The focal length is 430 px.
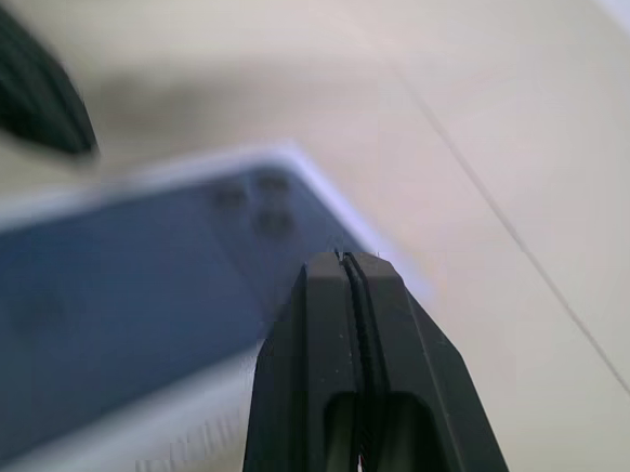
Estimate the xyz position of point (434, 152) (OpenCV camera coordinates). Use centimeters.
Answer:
(7.5, -5.3, 26.9)

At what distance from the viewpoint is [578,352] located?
219 mm

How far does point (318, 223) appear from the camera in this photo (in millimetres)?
175

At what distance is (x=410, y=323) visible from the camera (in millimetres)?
68

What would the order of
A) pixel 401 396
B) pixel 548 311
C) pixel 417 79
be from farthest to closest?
pixel 417 79 → pixel 548 311 → pixel 401 396

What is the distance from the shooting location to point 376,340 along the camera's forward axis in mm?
65

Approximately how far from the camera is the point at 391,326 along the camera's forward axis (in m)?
0.067

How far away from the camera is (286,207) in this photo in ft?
0.572

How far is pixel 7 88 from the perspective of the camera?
127mm

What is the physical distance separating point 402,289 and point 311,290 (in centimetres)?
1.6

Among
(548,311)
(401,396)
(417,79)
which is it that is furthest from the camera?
(417,79)

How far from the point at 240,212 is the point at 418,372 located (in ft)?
0.374

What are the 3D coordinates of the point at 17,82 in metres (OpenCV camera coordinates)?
(-0.092, -0.047, 0.128)

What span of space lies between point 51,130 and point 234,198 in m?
0.066

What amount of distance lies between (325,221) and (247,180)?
0.122 ft

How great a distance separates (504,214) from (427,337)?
21.5 cm

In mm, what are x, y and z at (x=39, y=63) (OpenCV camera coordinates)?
(-91, -57, 137)

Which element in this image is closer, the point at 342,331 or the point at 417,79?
the point at 342,331

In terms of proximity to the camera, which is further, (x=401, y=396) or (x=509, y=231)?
(x=509, y=231)

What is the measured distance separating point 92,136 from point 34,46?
3.5 centimetres

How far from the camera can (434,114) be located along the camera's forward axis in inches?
11.50

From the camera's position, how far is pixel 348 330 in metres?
0.067
